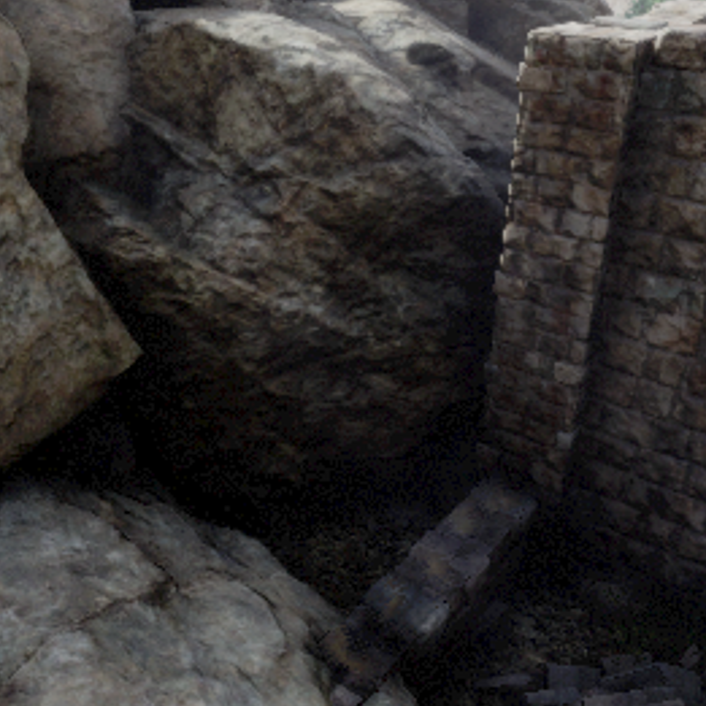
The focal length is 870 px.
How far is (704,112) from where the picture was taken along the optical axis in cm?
943

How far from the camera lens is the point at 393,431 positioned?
1318cm

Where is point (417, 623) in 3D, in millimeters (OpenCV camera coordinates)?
(708, 2918, 9616)

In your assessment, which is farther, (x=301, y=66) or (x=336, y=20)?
(x=336, y=20)

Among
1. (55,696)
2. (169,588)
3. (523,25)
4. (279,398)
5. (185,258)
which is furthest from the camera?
(523,25)

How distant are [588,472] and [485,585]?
7.68 ft

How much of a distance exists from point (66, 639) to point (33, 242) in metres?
4.72

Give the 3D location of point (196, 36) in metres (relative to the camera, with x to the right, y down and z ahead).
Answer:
(-2.21, -4.49, 11.97)

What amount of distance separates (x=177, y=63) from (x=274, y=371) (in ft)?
15.1

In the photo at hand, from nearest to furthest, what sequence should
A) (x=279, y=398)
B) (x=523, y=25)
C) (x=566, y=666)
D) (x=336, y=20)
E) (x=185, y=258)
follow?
1. (x=566, y=666)
2. (x=185, y=258)
3. (x=279, y=398)
4. (x=336, y=20)
5. (x=523, y=25)

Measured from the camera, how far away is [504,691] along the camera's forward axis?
10.5 metres

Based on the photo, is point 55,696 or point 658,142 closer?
point 55,696

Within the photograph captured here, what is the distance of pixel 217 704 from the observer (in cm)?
789

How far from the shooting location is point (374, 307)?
12.5m

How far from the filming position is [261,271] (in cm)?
1168

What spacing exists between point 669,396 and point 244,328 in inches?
221

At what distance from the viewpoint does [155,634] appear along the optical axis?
8789 millimetres

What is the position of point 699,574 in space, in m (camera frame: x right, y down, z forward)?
(4.55, 2.88, 11.57)

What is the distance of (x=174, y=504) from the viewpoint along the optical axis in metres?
12.1

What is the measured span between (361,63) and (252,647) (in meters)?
8.22

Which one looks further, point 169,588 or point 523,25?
point 523,25

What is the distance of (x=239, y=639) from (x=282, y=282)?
4.81 m

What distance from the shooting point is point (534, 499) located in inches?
468
